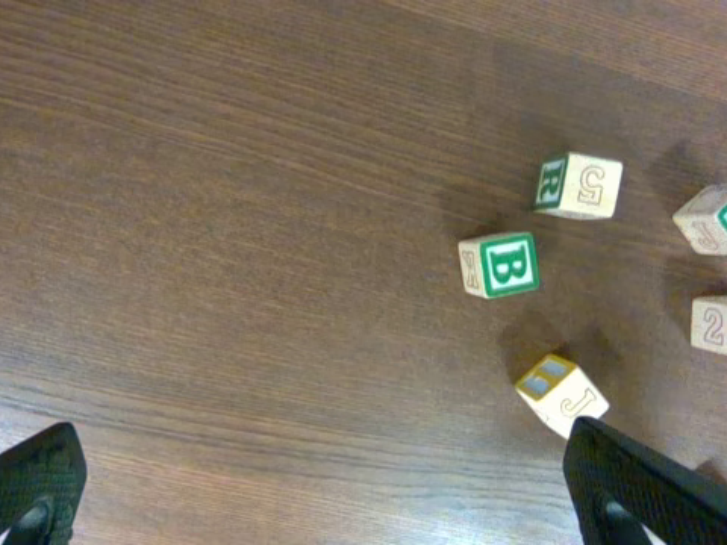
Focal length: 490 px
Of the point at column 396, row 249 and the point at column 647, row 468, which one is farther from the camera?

The point at column 396, row 249.

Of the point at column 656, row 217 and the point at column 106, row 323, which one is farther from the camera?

The point at column 656, row 217.

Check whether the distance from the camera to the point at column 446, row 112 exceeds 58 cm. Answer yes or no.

No.

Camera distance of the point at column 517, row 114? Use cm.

28.9 cm.

